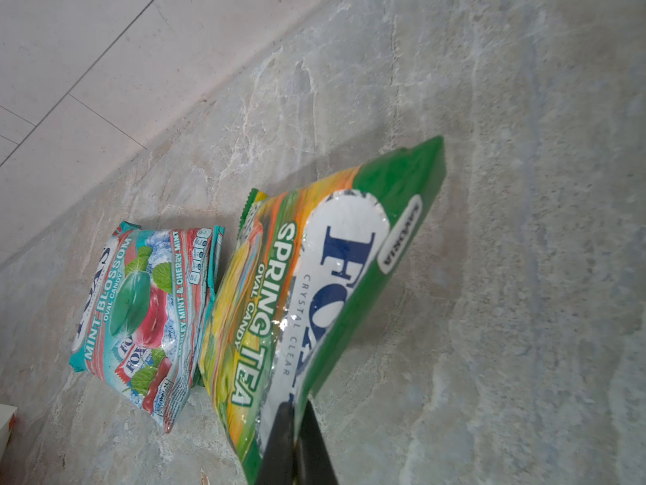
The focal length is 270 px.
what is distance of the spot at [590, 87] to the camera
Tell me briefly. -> Maybe 15.5cm.
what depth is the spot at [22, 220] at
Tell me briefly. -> Estimated at 35.1cm.
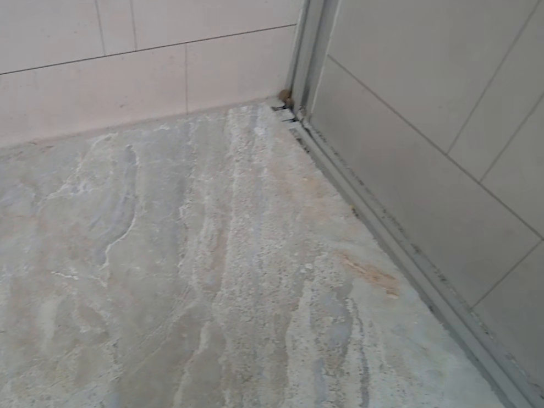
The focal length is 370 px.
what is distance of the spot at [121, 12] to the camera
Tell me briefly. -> Maybe 38.9cm.
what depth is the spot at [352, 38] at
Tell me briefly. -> Estimated at 45.2cm.
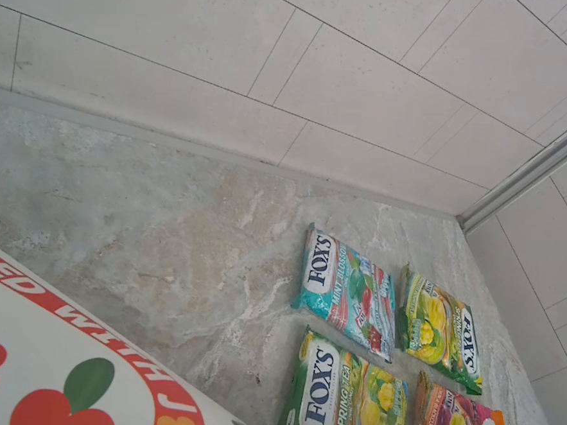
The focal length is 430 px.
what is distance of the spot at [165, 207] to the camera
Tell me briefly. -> Maybe 48.3cm.
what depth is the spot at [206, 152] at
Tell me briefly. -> Estimated at 56.3cm.
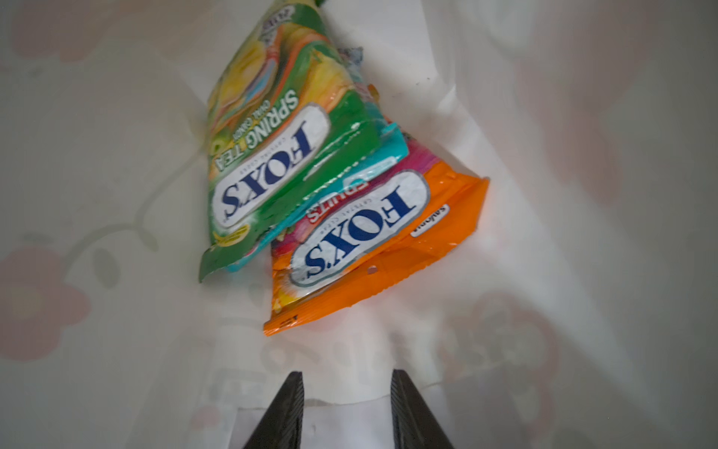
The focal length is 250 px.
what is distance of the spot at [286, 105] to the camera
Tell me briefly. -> Maybe 15.1cm.
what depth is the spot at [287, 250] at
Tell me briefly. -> Estimated at 16.4cm.
